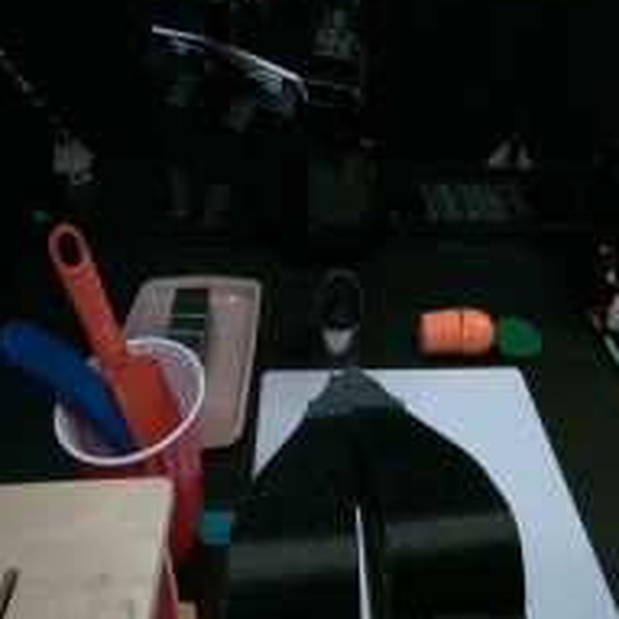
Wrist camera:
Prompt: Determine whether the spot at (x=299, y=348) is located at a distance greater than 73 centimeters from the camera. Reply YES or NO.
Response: NO

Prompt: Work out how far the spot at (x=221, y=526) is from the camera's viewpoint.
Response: Seen from the camera, the spot at (x=221, y=526) lies at a depth of 40.3 centimeters.

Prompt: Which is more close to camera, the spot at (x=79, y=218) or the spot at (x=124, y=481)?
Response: Between the spot at (x=79, y=218) and the spot at (x=124, y=481), the lens is nearest to the spot at (x=124, y=481).

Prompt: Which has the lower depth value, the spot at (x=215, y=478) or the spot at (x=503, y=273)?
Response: Looking at the spot at (x=215, y=478) and the spot at (x=503, y=273), what sits nearer the lens is the spot at (x=215, y=478).

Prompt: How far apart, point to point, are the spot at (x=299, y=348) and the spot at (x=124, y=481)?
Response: The distance separating the spot at (x=299, y=348) and the spot at (x=124, y=481) is roughly 27.9 centimeters.

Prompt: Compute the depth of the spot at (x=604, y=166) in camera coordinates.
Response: Seen from the camera, the spot at (x=604, y=166) lies at a depth of 83.0 centimeters.

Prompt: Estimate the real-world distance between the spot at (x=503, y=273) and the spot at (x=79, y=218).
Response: The spot at (x=79, y=218) lies at a distance from the spot at (x=503, y=273) of about 60.8 centimeters.

